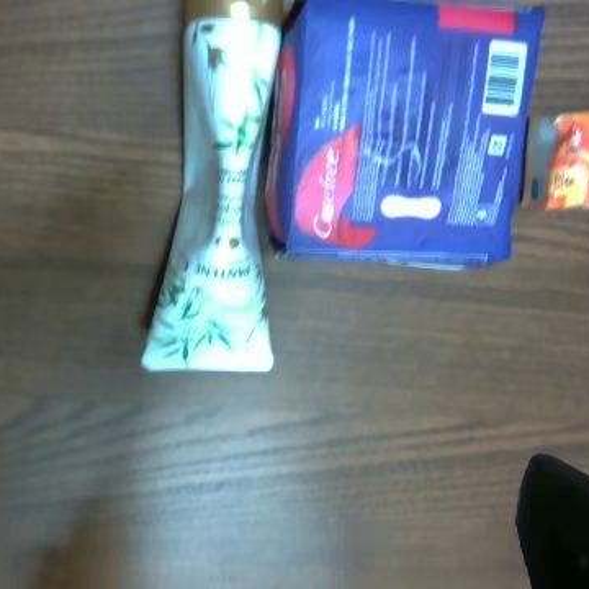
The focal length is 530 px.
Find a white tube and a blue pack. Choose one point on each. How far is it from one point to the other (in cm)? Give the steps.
White tube: pixel (210, 334), depth ≈ 30.0 cm
Blue pack: pixel (406, 76), depth ≈ 24.2 cm
Offset across the image ≈ 15.3 cm
Depth offset = 30.0 - 24.2 = 5.8 cm
Distance = √(offset across the image² + depth offset²) = √(15.3² + 5.8²) = 16.4 cm
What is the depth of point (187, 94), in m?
0.268
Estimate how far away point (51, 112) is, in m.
0.291
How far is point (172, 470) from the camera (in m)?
0.349
